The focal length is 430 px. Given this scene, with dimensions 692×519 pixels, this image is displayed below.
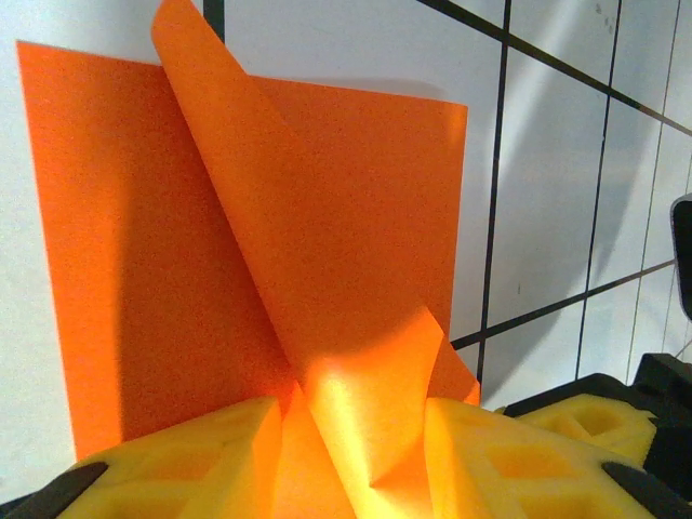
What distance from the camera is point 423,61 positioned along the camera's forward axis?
0.113m

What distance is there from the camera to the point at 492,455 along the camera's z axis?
7.0cm

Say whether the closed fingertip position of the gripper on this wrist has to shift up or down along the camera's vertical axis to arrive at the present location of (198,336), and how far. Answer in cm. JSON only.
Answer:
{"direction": "up", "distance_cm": 2.0}

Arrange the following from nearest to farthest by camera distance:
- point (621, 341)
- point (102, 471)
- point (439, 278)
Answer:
point (102, 471), point (439, 278), point (621, 341)

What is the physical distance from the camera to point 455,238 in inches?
5.27

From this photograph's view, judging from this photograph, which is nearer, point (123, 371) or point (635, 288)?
point (123, 371)

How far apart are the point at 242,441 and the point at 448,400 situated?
41 mm

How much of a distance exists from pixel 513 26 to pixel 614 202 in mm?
135

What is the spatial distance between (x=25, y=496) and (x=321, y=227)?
0.063 metres

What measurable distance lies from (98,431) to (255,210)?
46 millimetres

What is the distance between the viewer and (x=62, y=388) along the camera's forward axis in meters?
0.067

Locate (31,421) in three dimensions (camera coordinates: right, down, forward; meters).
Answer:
(-0.048, 0.025, 0.065)

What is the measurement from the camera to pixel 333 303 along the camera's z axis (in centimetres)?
8.0

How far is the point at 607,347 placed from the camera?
0.256m

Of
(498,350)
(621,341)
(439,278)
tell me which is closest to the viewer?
(439,278)

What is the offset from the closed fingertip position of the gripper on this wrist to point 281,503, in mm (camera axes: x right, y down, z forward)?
(-16, 22, 6)

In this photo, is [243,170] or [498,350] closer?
[243,170]

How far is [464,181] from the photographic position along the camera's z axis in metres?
0.133

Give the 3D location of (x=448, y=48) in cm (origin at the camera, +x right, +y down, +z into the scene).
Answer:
(2.9, -6.0, 11.9)

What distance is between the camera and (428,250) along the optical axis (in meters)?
0.125

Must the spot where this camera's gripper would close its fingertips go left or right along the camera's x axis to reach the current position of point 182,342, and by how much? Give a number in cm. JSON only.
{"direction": "left", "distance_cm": 3.2}

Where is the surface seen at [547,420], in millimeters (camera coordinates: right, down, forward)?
(60, 46, 125)

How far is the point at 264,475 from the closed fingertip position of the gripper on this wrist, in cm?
2.3

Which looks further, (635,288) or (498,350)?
(635,288)

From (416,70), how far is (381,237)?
0.147 ft

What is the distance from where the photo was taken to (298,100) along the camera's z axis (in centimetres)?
8.8

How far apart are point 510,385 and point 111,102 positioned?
168mm
